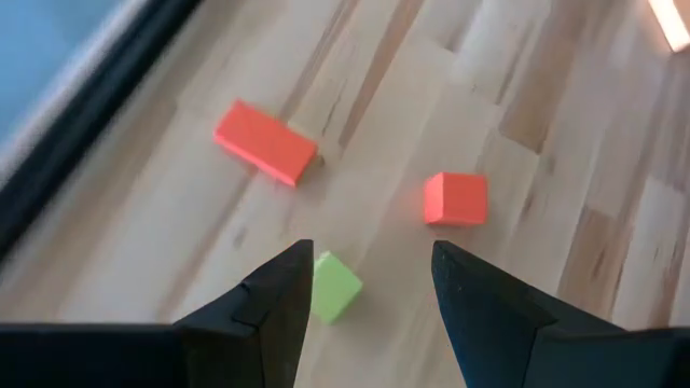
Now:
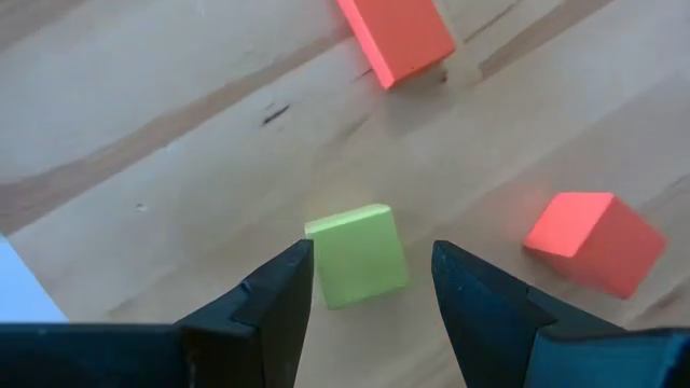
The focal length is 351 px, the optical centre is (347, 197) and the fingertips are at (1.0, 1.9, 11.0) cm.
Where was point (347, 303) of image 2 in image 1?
[337, 314]
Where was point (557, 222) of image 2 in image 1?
[432, 200]
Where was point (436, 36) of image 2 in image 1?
[300, 144]
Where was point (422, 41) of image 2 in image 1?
[297, 152]
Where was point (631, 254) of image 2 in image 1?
[472, 198]
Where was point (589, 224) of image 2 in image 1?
[441, 194]
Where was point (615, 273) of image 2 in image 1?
[470, 214]
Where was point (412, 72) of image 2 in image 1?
[302, 170]
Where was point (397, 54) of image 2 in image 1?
[287, 166]
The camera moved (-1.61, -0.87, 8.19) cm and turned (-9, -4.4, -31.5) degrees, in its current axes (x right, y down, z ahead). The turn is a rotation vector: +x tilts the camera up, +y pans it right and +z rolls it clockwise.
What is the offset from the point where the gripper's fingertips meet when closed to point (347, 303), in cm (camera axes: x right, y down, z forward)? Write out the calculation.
Same point in image 1: (337, 314)
Lens distortion: small
Without the rotation = (337, 314) rotated by (9, 4.4, 31.5) degrees = (320, 243)
Disparity in y = 243 - 303 = -60 px
Pixels from centre = 243 - 197 = 46 px
Depth = (focal length * move down - pixels from centre * move ahead) / disparity = (351 * (-0.87) - 46 * 8.19) / (-60) = (-305.37 - 376.74) / (-60) = -682.11 / (-60) = 11.4 cm
Right of the camera = (x - centre x) * depth / focal length = (347 - 347) * 11.4 / 351 = 0.0 cm
Down from the camera = (y - centre y) * depth / focal length = (303 - 197) * 11.4 / 351 = 3.4 cm
From the fingertips = (right, down, depth) - fingertips = (0.0, 3.4, 11.4) - (1.0, 1.9, 11.0) = (-1.0, 1.5, 0.4) cm
If I closed now, would that point be between the fingertips? maybe
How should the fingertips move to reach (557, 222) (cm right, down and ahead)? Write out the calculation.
Same point in image 1: (432, 200)
Lens distortion: small
Without the rotation = (432, 200) rotated by (9, 4.4, 31.5) degrees = (460, 199)
Disparity in x = 460 - 557 = -97 px
Pixels from centre = 460 - 347 = 113 px
Depth = (focal length * move right - pixels from centre * move ahead) / disparity = (351 * (-1.61) - 113 * 8.19) / (-97) = (-565.11 - 925.47) / (-97) = -1490.58 / (-97) = 15.4 cm
Right of the camera ~ 9.4 cm
Down from the camera ~ 1.1 cm
From the fingertips = (right, down, depth) - fingertips = (9.4, 1.1, 15.4) - (1.0, 1.9, 11.0) = (8.4, -0.8, 4.4) cm
If I closed now, would that point be between the fingertips? no
